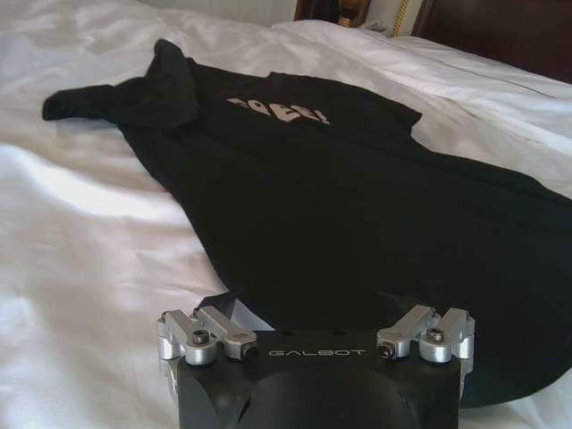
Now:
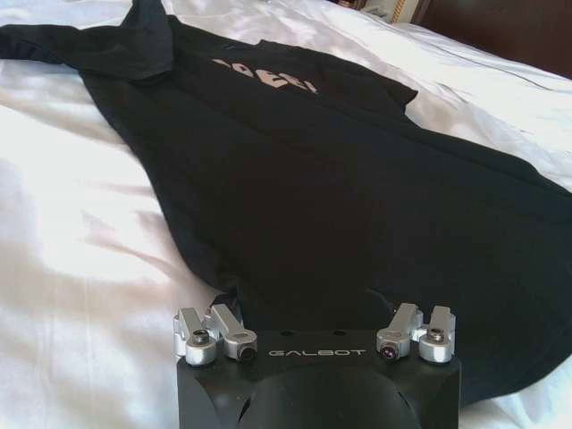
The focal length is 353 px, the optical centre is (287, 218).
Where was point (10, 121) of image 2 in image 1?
[70, 179]
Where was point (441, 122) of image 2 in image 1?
[447, 140]
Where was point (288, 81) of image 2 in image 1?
[300, 113]
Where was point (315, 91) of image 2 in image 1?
[325, 120]
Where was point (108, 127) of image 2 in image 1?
[150, 176]
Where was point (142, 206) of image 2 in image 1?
[187, 247]
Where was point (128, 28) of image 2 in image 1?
[153, 77]
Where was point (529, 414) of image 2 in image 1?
[542, 416]
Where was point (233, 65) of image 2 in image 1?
[249, 102]
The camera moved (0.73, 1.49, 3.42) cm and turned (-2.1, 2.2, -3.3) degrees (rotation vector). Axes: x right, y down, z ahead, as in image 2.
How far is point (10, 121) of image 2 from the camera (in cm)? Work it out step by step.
Match in image 1: (70, 179)
Lens distortion: small
With the camera's turn undone = (70, 179) rotated by (2.1, -2.2, 3.3) degrees = (53, 151)
Disparity in x = 53 − 10 = 43 px
Pixels from centre = 53 − 287 = -234 px
Depth = (focal length × move right − pixels from centre × move ahead) / disparity = (353 × 0.73 − (-234) × 3.42) / 43 = (257.69 − (-800.28)) / 43 = 1057.97 / 43 = 24.6 cm
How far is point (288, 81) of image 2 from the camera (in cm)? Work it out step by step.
Match in image 1: (300, 113)
Lens distortion: small
With the camera's turn undone = (300, 113) rotated by (2.1, -2.2, 3.3) degrees = (293, 99)
Disparity in y = 99 − 81 = 18 px
Pixels from centre = 99 − 218 = -119 px
Depth = (focal length × move down − pixels from centre × move ahead) / disparity = (353 × 1.49 − (-119) × 3.42) / 18 = (525.97 − (-406.98)) / 18 = 932.95 / 18 = 51.8 cm
